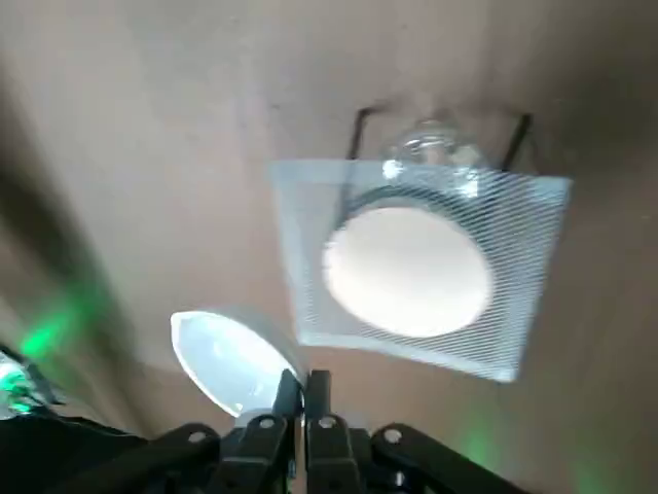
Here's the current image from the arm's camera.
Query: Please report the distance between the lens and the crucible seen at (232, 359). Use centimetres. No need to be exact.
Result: 16 centimetres
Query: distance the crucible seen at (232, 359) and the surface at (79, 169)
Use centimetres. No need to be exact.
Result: 36 centimetres
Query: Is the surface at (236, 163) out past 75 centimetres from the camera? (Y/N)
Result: N
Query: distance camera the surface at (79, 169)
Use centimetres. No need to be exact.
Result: 42 centimetres
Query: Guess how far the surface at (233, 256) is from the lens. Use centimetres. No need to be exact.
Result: 42 centimetres
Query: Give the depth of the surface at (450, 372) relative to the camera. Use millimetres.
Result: 423 millimetres
